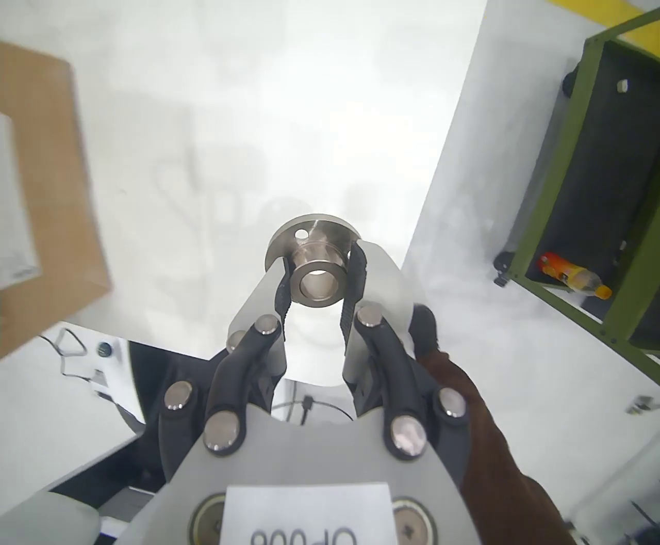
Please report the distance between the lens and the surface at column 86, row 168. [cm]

Roughly 23.7 cm from the viewpoint.

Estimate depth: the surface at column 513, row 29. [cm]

About 61.4 cm.

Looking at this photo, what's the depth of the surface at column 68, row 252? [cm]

The depth is 23.4 cm.

